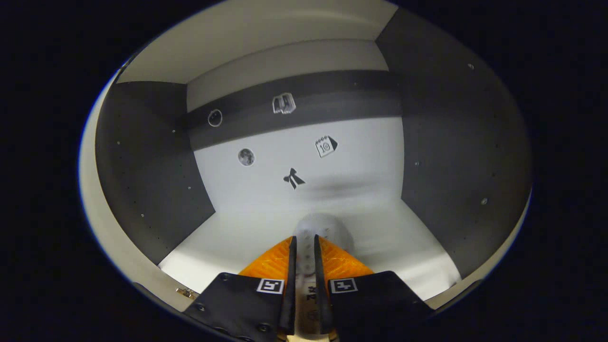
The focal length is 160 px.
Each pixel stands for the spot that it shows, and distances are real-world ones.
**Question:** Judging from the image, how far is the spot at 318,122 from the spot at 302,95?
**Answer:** Approximately 6.6 centimetres

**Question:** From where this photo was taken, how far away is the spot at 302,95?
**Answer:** Approximately 24.2 centimetres

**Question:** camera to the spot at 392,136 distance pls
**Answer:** Approximately 24.9 centimetres

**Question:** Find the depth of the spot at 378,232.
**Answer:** Approximately 22.7 centimetres

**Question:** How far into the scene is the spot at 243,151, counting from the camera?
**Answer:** Approximately 29.5 centimetres

